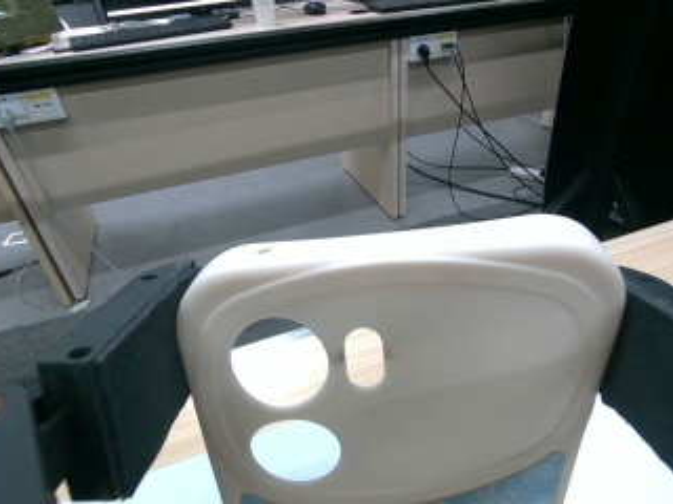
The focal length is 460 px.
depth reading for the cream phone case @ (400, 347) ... 82 mm
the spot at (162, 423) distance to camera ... 81 mm
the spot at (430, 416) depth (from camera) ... 87 mm
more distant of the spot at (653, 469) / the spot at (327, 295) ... the spot at (653, 469)
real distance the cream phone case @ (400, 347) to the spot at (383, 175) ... 1783 mm
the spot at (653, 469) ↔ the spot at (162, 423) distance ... 319 mm
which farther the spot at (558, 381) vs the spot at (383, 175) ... the spot at (383, 175)
